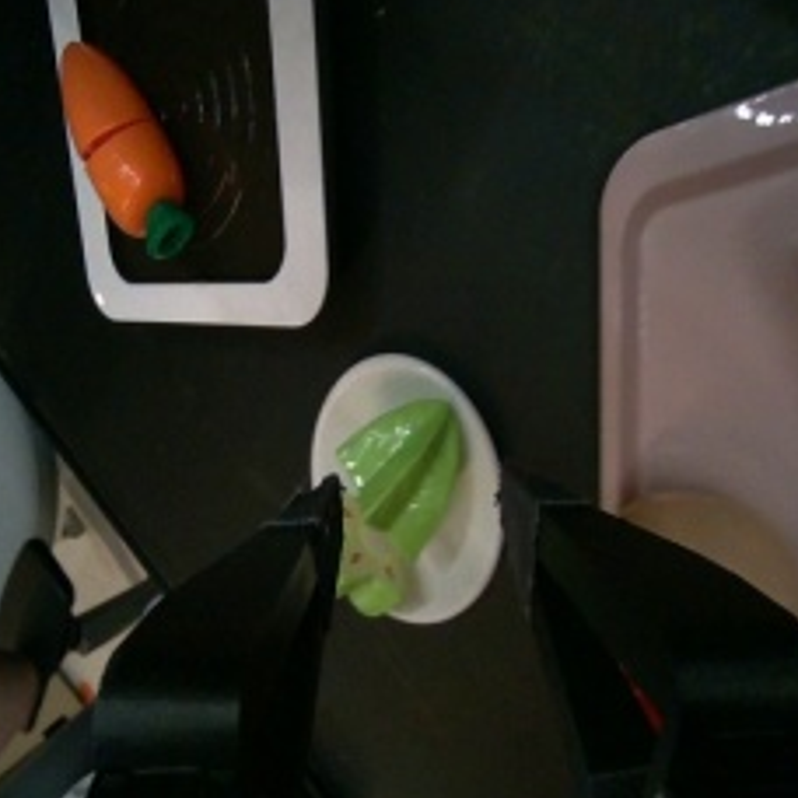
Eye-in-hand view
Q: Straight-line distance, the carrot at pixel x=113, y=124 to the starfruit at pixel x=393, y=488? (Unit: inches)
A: approximately 6.2 inches
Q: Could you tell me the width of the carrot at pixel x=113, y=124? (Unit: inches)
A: approximately 1.2 inches
